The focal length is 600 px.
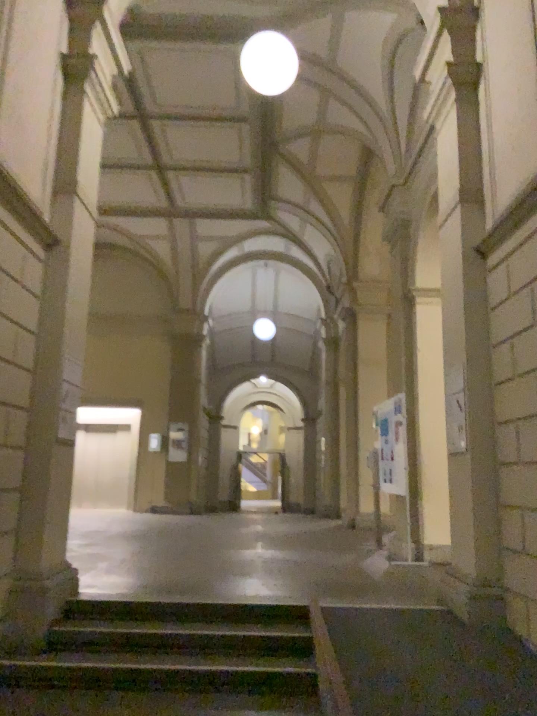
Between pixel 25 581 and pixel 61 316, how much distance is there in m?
1.90

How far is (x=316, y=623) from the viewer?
3852 millimetres

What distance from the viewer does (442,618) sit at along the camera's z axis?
13.1ft

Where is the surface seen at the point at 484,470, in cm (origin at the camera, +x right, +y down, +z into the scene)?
(158, 87, 435)

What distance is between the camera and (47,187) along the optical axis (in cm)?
466

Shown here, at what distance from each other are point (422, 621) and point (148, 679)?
1805mm

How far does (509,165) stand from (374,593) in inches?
130

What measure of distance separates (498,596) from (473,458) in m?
0.94

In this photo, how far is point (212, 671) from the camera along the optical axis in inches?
150

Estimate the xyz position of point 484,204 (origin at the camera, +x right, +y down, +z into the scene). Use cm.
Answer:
(164, -110, 452)

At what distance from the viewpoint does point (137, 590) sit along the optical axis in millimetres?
4676

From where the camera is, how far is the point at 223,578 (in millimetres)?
4926

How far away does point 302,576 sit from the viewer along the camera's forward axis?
194 inches

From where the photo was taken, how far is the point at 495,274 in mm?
4336

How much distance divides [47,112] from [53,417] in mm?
2330

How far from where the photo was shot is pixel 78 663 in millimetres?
3799

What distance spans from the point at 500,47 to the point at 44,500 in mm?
4565

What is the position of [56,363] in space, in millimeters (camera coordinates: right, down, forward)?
(-1575, 99, 4453)
